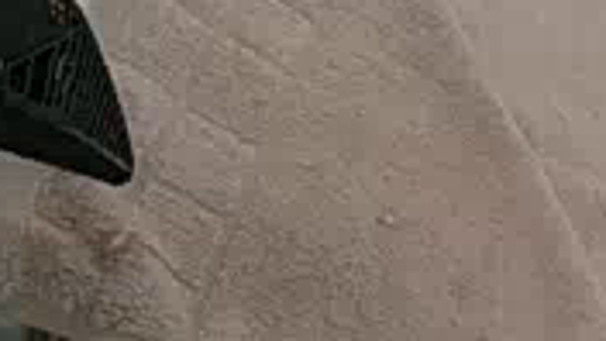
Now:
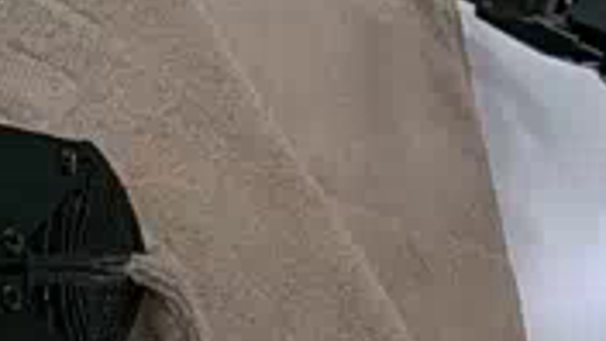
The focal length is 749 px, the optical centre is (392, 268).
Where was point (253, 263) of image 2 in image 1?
[461, 205]
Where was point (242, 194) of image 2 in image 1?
[453, 138]
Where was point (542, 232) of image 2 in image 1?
out of view
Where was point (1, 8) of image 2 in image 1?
out of view
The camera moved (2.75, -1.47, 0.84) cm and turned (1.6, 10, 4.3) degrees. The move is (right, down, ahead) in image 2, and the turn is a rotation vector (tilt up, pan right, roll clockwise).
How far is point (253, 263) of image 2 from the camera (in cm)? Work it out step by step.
Same point in image 1: (461, 205)
Lens distortion: small
With the camera's turn undone = (461, 205) rotated by (-1.6, -10, -4.3) degrees = (326, 226)
Parallax in x = 326 − 253 = 73 px
Pixels from centre = 326 − 392 = -66 px
Depth = (focal length × move right − pixels from centre × move ahead) / parallax = (749 × 2.75 − (-66) × 0.84) / 73 = (2059.75 − (-55.44)) / 73 = 2115.19 / 73 = 29.0 cm
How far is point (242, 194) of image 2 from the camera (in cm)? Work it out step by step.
Same point in image 1: (453, 138)
Lens distortion: small
With the camera's turn undone = (453, 138) rotated by (-1.6, -10, -4.3) degrees = (313, 160)
Parallax in x = 313 − 242 = 71 px
Pixels from centre = 313 − 392 = -79 px
Depth = (focal length × move right − pixels from centre × move ahead) / parallax = (749 × 2.75 − (-79) × 0.84) / 71 = (2059.75 − (-66.36)) / 71 = 2126.11 / 71 = 29.9 cm
